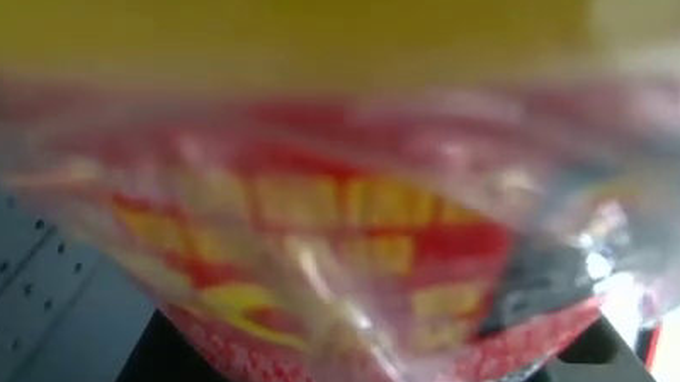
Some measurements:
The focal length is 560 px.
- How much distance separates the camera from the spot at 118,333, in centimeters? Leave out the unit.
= 29.5
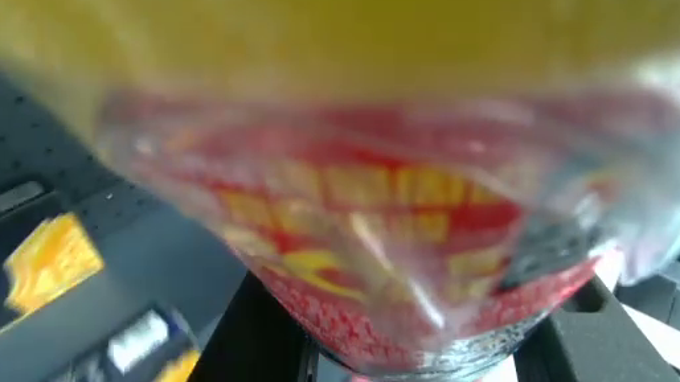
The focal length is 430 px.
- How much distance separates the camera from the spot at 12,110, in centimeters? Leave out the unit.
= 35.7
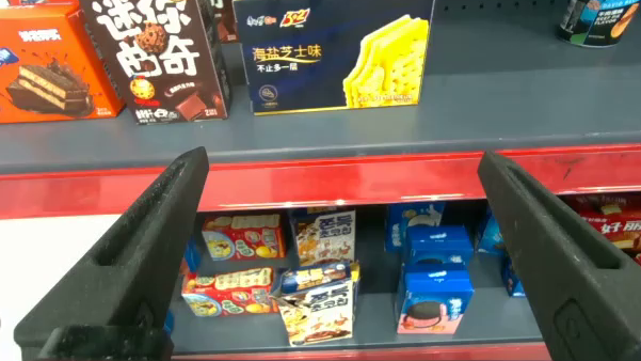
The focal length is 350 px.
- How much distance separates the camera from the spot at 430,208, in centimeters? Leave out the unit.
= 59.3
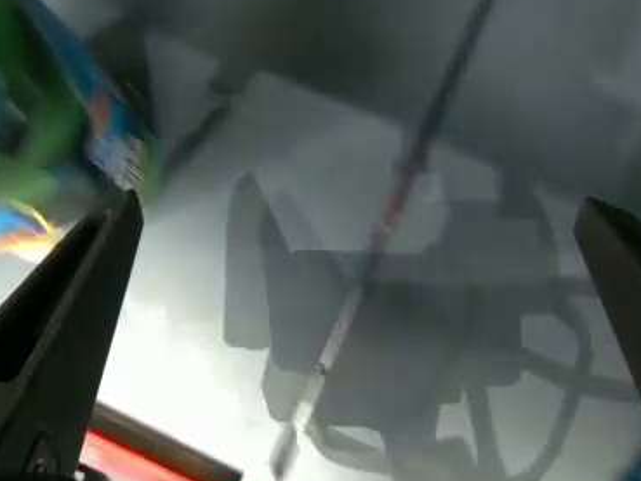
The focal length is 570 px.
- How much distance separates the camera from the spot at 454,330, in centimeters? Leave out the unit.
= 19.4
